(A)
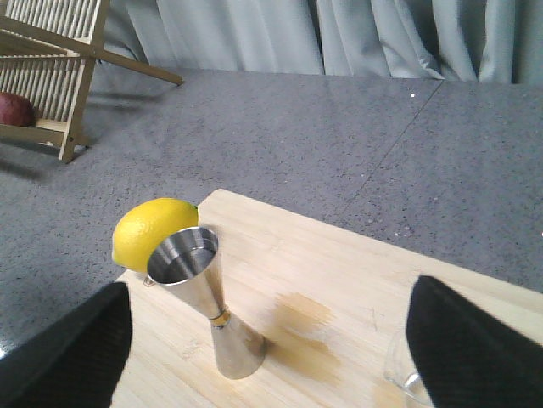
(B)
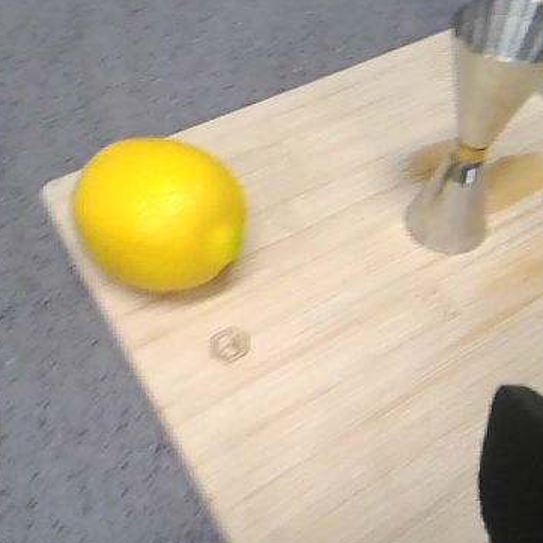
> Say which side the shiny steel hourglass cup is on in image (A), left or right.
left
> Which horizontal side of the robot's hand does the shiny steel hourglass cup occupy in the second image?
right
